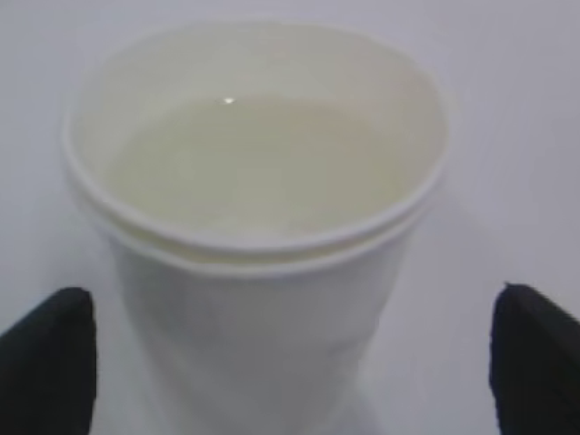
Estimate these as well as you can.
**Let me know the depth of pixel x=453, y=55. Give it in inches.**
12.5 inches.

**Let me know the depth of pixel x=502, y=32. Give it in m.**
0.336 meters.

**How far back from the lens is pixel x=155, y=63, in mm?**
297 millimeters.

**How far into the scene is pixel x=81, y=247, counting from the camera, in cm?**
21.6 centimeters.

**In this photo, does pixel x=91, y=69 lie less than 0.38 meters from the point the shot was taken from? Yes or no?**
Yes.

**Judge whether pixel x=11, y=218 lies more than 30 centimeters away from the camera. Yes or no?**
No.

